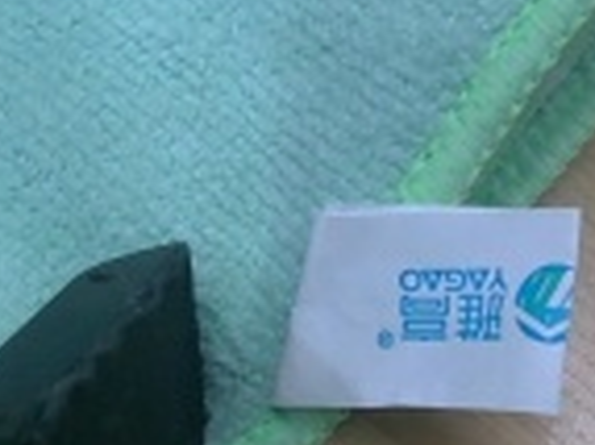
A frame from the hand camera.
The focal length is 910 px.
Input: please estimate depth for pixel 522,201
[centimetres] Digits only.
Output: 10.4
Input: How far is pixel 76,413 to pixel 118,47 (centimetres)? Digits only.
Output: 5.1
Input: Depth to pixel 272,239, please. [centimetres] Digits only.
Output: 9.4
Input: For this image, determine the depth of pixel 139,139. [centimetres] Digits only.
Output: 10.3
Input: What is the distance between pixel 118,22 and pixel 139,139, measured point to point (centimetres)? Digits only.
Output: 1.5
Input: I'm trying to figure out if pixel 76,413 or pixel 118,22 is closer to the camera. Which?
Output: pixel 76,413
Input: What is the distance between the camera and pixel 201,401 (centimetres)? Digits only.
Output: 9.2
